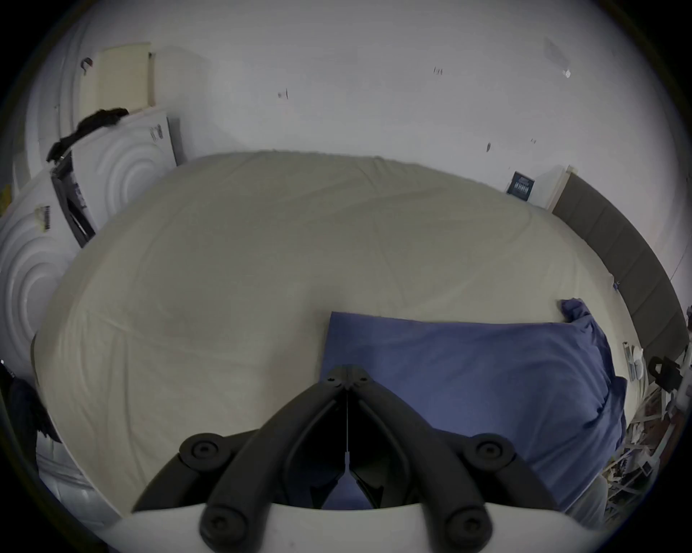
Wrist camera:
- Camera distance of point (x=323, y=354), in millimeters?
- 187mm
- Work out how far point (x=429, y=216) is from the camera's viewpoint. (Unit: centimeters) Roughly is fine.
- 36cm
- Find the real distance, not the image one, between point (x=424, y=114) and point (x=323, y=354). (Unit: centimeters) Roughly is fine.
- 97cm
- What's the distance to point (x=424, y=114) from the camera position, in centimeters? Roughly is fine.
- 66cm
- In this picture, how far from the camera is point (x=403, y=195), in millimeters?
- 406mm
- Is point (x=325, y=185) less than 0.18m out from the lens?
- No
